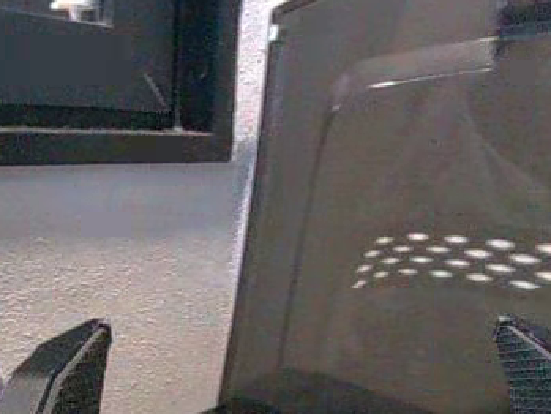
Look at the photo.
Query: Check whether point 346,356 lies at a greater depth than point 234,65. Reply YES or NO.
Result: NO
Query: I'd like to know which is nearer the camera: point 302,357 or point 40,133.
Result: Should be point 302,357.
Query: Between point 46,169 and point 512,283, which is at greater depth?
Result: Looks like point 46,169.
Query: Distance of point 449,283 from the lens in cm?
Result: Point 449,283 sits about 32.5 centimeters away.
